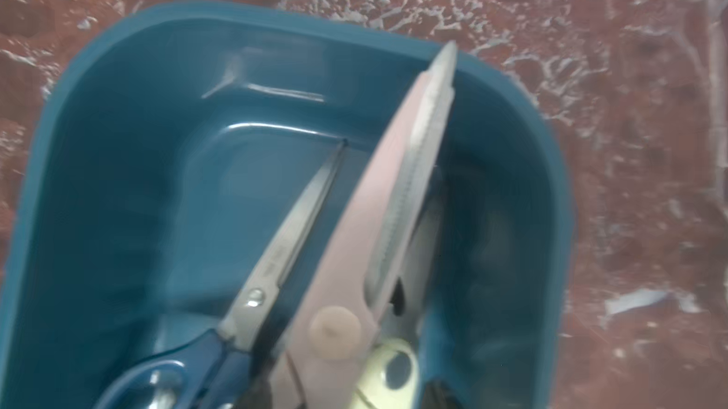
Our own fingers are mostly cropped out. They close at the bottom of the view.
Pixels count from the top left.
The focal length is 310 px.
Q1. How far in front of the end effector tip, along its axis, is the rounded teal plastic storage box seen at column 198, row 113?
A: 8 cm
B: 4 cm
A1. A

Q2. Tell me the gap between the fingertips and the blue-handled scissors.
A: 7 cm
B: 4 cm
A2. A

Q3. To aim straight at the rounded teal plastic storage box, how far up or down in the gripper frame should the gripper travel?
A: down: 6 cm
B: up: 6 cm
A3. B

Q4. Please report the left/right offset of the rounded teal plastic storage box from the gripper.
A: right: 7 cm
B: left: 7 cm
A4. B

